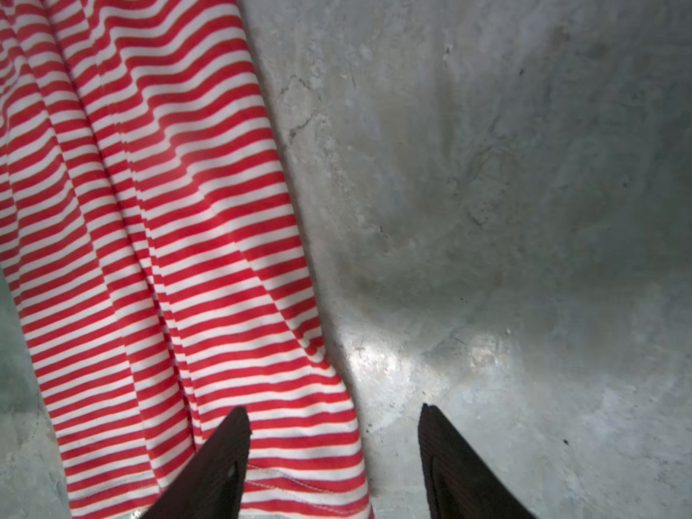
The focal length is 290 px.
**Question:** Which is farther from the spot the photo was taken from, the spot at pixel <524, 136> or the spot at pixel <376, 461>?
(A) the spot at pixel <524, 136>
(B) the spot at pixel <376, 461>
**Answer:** (B) the spot at pixel <376, 461>

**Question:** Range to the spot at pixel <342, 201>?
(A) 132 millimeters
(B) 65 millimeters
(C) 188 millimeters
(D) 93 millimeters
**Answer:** (A) 132 millimeters

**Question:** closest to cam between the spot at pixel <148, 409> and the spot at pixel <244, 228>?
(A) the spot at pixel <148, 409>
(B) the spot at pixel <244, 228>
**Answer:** (B) the spot at pixel <244, 228>

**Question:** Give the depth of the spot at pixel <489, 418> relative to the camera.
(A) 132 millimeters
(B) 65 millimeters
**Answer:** (A) 132 millimeters

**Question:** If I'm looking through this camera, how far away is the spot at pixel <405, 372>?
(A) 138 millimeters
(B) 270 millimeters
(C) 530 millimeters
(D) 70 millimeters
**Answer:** (A) 138 millimeters

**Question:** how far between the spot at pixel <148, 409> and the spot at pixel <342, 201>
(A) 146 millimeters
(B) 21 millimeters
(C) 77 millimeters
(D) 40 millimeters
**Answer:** (A) 146 millimeters

